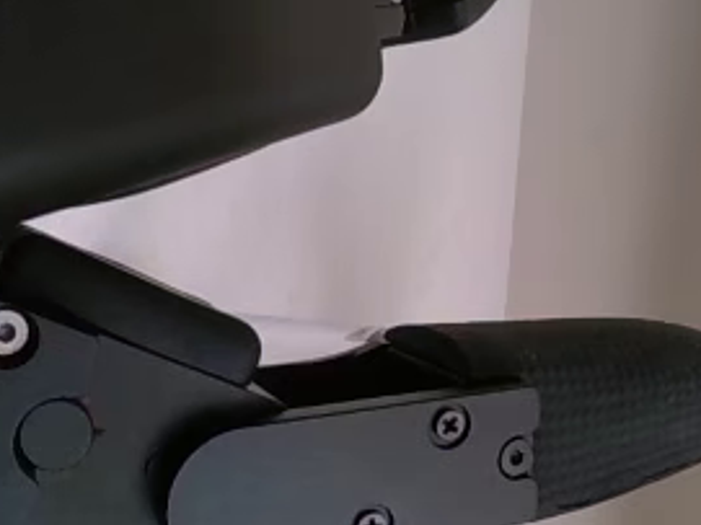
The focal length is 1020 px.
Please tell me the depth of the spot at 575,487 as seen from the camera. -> ~10.8cm
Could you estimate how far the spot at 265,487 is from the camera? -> ~9.3cm
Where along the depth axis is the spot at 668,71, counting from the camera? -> ~57.7cm
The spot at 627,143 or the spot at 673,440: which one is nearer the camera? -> The spot at 673,440
